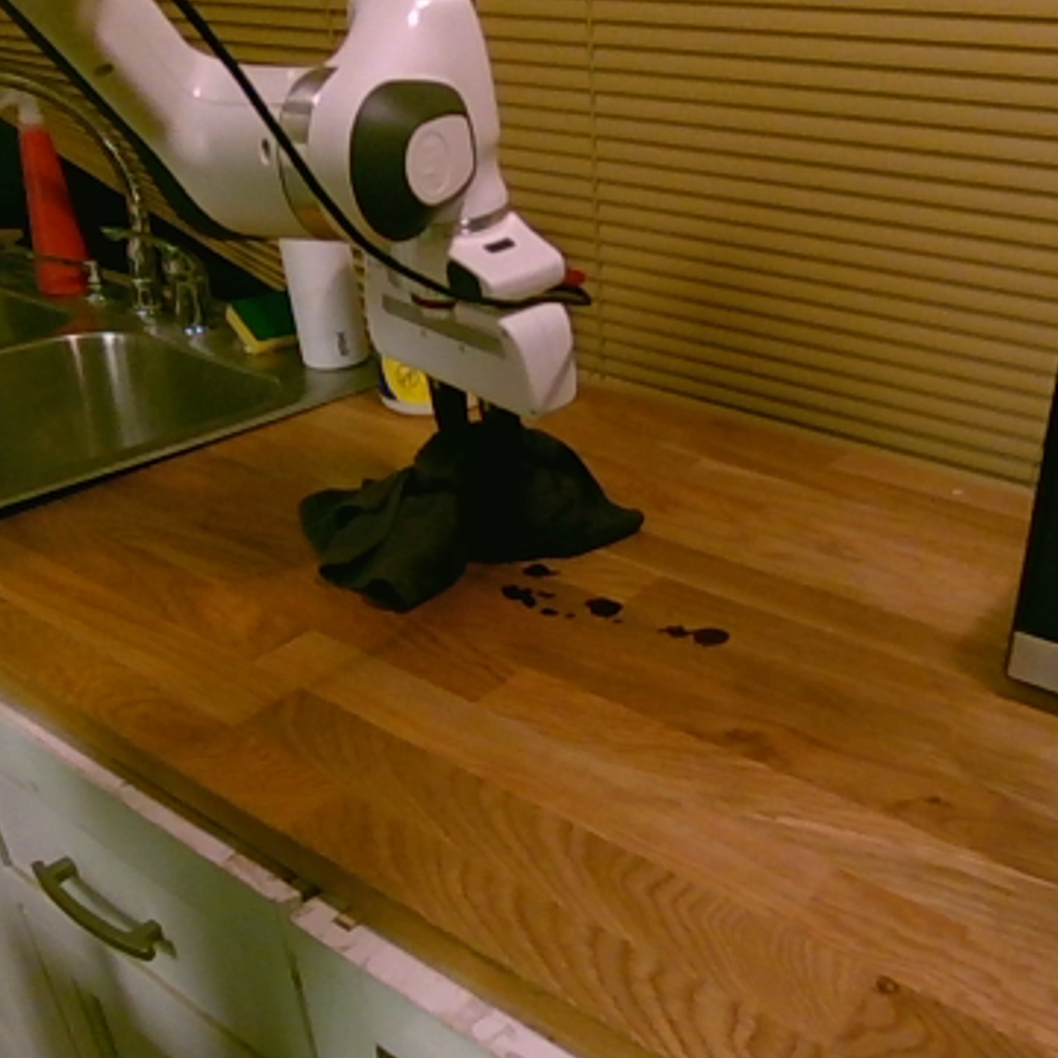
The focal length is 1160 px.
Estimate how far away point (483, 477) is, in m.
0.90
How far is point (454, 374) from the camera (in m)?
0.81
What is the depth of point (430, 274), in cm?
74.0
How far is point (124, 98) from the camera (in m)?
0.61
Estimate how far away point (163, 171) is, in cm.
65.9
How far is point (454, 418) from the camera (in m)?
0.86
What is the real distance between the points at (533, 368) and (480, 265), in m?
0.07
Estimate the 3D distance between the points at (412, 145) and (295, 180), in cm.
6.7
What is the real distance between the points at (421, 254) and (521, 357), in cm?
9.1
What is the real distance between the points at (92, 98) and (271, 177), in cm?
9.4
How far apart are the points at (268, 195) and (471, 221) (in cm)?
13.1
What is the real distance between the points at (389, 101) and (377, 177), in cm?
4.0
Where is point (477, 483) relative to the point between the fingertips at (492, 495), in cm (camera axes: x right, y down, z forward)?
-1.2, -1.0, 0.6
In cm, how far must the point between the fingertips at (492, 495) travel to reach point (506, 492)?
2.9
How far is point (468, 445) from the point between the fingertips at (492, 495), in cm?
4.2
